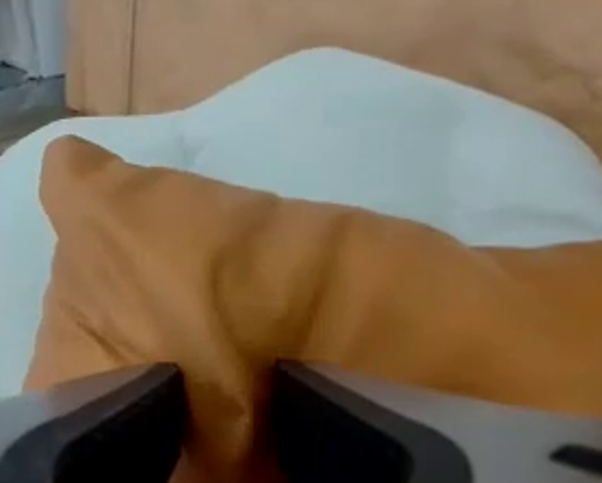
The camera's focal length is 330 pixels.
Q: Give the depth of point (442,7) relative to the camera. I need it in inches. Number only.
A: 18.0
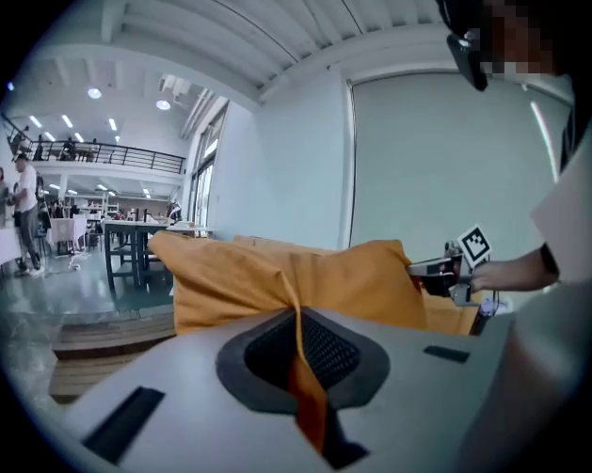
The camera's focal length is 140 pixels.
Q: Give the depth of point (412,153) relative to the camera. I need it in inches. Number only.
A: 28.7
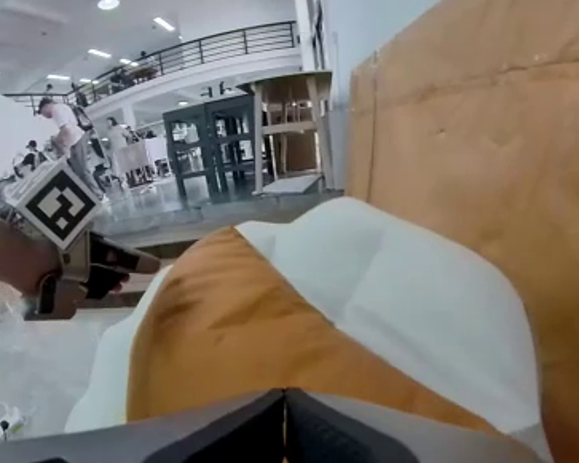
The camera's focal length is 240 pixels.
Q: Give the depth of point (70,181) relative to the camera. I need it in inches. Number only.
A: 7.6
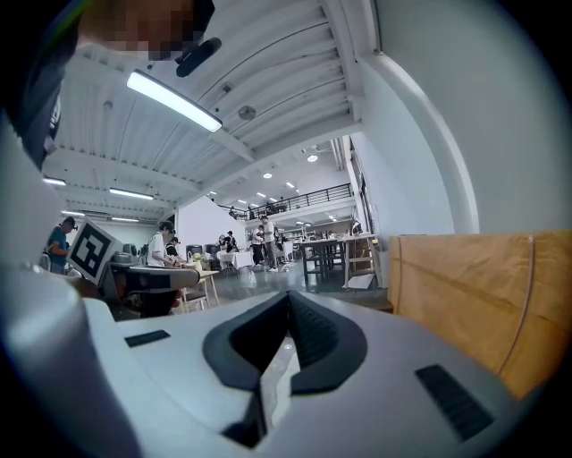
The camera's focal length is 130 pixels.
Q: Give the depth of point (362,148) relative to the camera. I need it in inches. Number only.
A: 85.2
